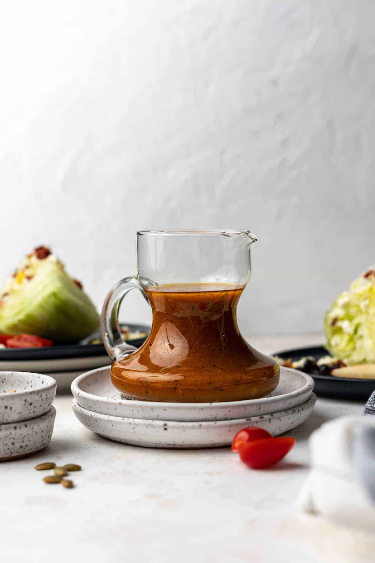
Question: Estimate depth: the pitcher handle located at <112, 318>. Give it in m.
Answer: Close to 0.601 m.

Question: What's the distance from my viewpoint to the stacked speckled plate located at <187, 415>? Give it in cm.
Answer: Somewhere near 51.9 cm.

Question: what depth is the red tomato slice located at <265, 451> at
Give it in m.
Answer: Looks like 0.499 m.

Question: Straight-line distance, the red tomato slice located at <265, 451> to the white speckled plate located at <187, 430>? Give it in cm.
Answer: Looks like 4.3 cm.

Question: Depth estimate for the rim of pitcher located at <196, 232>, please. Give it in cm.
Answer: About 54.7 cm.

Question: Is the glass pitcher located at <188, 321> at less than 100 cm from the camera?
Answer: yes

